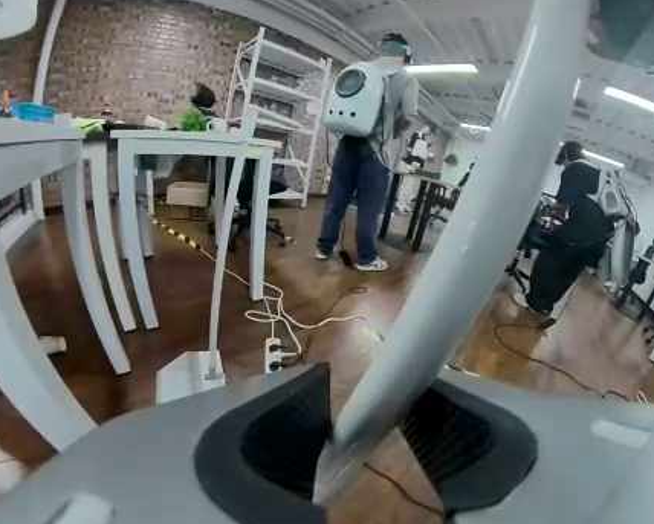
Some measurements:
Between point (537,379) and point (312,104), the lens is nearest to point (537,379).
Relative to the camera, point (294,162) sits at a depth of 273 cm.
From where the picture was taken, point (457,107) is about 415 cm away.
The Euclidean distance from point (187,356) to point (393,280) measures 130 cm.
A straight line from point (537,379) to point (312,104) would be 388 cm long.
